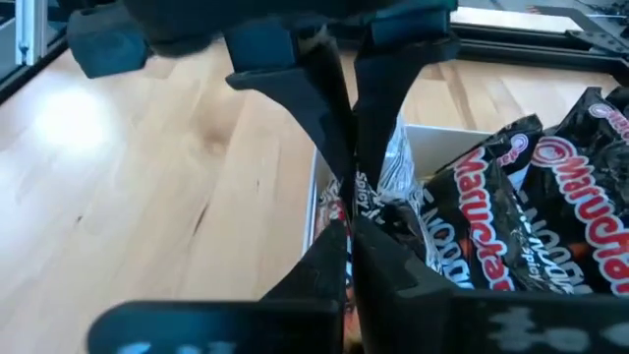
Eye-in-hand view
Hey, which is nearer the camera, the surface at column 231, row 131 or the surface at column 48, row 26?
The surface at column 231, row 131.
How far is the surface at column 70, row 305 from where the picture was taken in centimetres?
19.5 cm.
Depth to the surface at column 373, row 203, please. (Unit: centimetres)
13.1 cm.
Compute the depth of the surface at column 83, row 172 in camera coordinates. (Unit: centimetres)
26.1 cm.
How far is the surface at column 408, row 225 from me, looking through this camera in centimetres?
12.9 cm.
